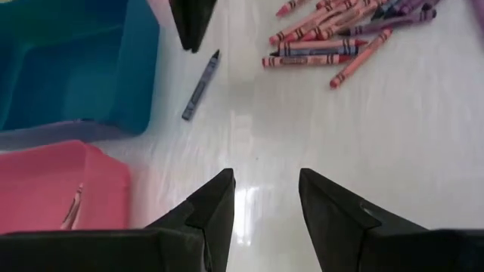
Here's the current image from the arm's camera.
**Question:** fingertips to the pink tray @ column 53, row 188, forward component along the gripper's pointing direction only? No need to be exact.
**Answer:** 0.16 meters.

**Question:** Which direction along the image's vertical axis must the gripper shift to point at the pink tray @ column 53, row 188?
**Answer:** Down.

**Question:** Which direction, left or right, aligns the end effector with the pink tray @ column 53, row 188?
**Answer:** Left.

